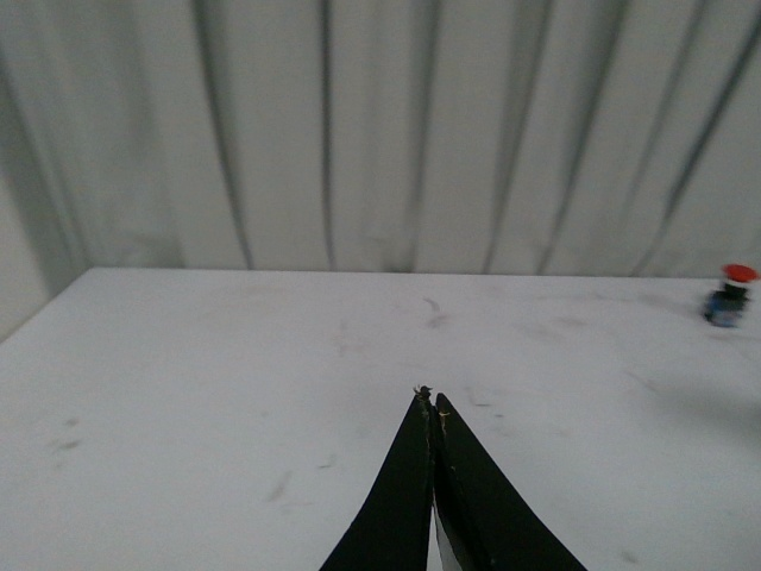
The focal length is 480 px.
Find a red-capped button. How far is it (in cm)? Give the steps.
Pixel: (731, 292)
Endpoints: (716, 326), (742, 265)
Size in pixels = √((742 - 716)² + (326 - 265)²) = 66 px
Actual size ≈ 8.2 cm
Distance = focal length × actual size / size in pixels = 480 × 8.2 / 66 = 59.6 cm
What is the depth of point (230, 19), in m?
0.51
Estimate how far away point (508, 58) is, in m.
0.53
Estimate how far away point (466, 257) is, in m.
0.69
